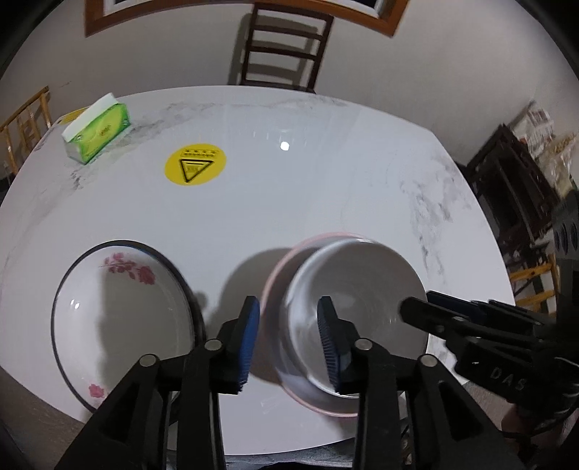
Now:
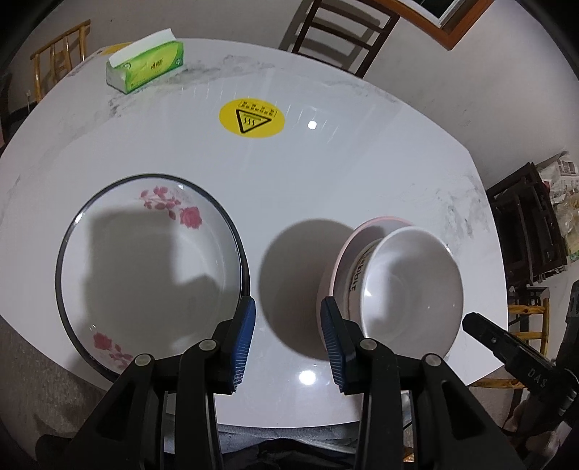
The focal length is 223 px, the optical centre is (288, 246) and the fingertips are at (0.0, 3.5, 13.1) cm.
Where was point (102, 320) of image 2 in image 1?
[94, 373]
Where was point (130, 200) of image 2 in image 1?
[97, 268]
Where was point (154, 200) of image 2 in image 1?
[115, 264]
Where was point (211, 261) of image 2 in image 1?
[168, 312]
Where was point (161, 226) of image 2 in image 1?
[125, 286]
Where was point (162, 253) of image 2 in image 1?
[131, 309]
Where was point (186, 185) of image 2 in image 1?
[136, 247]
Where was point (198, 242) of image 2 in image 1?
[156, 297]
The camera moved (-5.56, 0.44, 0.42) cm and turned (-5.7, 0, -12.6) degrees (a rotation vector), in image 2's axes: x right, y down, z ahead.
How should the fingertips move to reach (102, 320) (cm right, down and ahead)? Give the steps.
In image 1: (94, 373)
Lens distortion: too large to triangulate
Depth ≈ 14.0 cm
Right of the camera ≈ -16.7 cm
Down from the camera ≈ 6.7 cm
Offset = (right, down, depth) − fingertips = (-16.7, 6.7, 14.0) − (0.0, 3.5, 13.1) = (-16.7, 3.2, 0.9) cm
Is that point where the fingertips would close? no
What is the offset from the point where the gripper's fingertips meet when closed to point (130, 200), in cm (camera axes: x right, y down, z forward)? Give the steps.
In image 1: (97, 268)
Lens distortion: too large to triangulate
Depth ≈ 16.8 cm
Right of the camera ≈ -14.8 cm
Down from the camera ≈ -4.3 cm
Offset = (right, down, depth) − fingertips = (-14.8, -4.3, 16.8) − (0.0, 3.5, 13.1) = (-14.8, -7.8, 3.7) cm
Is that point where the fingertips would close? no
